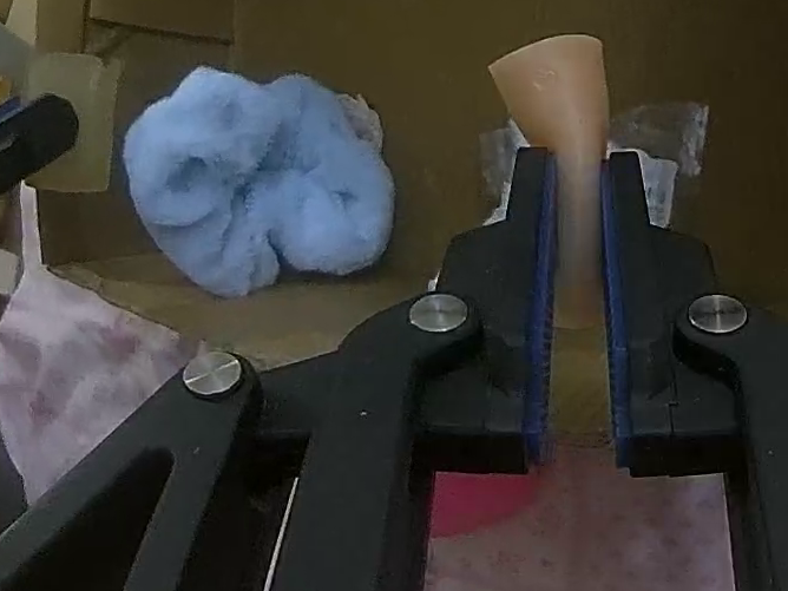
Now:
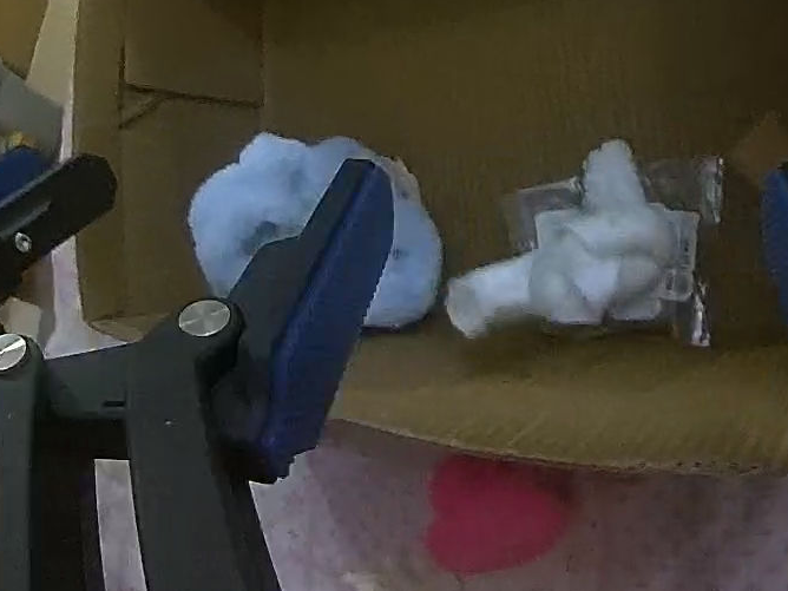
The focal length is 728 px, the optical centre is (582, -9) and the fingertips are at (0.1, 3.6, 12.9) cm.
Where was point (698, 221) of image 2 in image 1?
[677, 171]
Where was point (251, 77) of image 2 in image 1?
[222, 13]
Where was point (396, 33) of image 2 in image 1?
out of view
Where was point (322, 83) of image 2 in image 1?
[293, 20]
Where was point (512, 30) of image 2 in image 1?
out of view
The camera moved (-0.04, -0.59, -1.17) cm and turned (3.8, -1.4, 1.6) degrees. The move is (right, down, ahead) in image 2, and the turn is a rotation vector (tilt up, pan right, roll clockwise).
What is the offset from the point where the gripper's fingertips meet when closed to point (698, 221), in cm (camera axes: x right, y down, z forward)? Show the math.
In image 1: (677, 171)
Lens distortion: small
Without the rotation = (677, 171) rotated by (-3.8, 1.4, -1.6) degrees = (703, 221)
Disparity in x = 703 - 698 = 5 px, too small to triangulate
Depth ≈ 22.0 cm
Right of the camera ≈ 3.7 cm
Down from the camera ≈ 7.3 cm
Offset = (right, down, depth) - fingertips = (3.7, 7.3, 22.0) - (0.1, 3.6, 12.9) = (3.6, 3.7, 9.1) cm
If I closed now, would that point be between the fingertips? no
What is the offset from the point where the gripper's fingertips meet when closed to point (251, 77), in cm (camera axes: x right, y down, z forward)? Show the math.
In image 1: (222, 13)
Lens distortion: too large to triangulate
Depth ≈ 32.6 cm
Right of the camera ≈ -16.1 cm
Down from the camera ≈ 4.2 cm
Offset = (right, down, depth) - fingertips = (-16.1, 4.2, 32.6) - (0.1, 3.6, 12.9) = (-16.2, 0.6, 19.7) cm
If I closed now, would that point be between the fingertips? no
